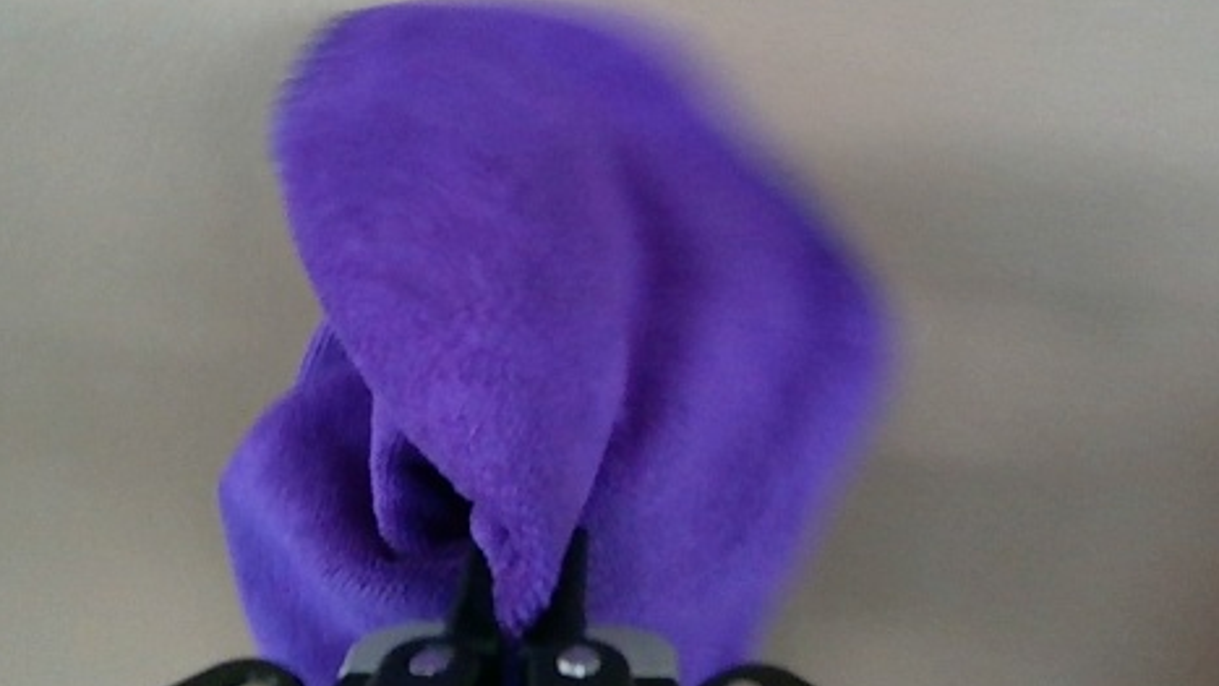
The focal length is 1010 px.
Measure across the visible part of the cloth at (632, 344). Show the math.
Real span ≈ 13.3 cm
Edges: (311, 344), (888, 344)
Span in pixels = 888 - 311 = 577 px
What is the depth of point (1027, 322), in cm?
23.4
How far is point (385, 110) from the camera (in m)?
0.22
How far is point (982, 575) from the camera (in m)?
0.25
